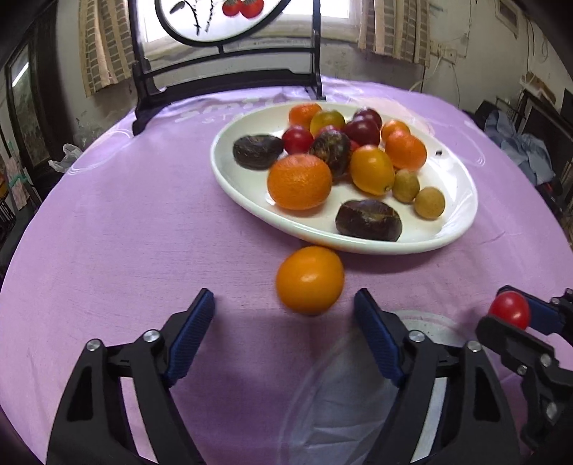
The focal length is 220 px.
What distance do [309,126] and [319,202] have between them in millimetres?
128

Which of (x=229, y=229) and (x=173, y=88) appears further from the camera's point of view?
(x=173, y=88)

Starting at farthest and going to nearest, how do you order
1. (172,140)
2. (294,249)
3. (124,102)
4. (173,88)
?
(124,102) → (173,88) → (172,140) → (294,249)

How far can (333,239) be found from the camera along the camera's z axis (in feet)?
0.352

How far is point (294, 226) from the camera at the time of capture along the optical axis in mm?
113

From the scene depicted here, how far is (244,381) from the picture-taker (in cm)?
9.6

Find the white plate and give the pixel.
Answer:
[247, 195]

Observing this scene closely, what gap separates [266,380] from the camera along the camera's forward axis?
97 mm

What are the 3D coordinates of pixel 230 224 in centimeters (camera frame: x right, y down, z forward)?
(-4.0, -0.8, 16.3)

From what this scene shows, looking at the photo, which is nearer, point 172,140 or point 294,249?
point 294,249

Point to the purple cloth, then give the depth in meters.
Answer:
(136, 222), 0.166 meters

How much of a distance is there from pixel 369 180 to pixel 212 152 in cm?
12.7

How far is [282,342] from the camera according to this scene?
0.362 feet

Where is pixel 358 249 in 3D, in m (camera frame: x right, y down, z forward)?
(0.038, 0.007, 0.106)

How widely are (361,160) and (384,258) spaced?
0.074 metres

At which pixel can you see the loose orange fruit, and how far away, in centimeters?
(309, 279), 10.4 centimeters

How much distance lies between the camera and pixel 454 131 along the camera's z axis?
0.936 ft

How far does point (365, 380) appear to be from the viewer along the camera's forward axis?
0.094m

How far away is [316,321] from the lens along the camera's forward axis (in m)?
0.118
